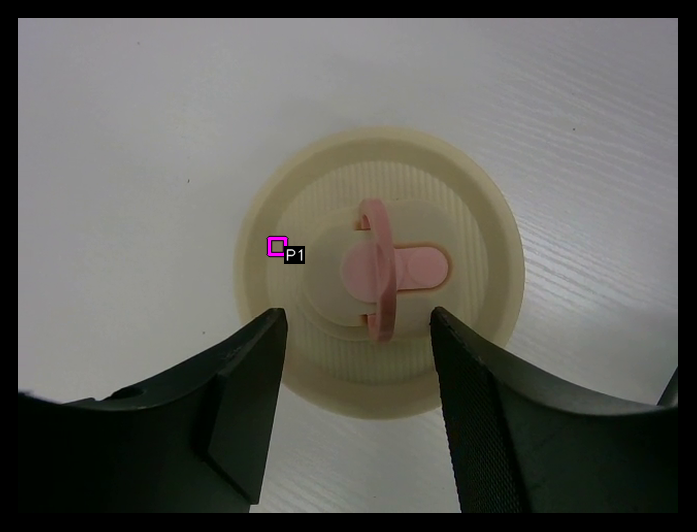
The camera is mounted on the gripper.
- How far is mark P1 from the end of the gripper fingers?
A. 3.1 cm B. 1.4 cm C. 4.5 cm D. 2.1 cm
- C.
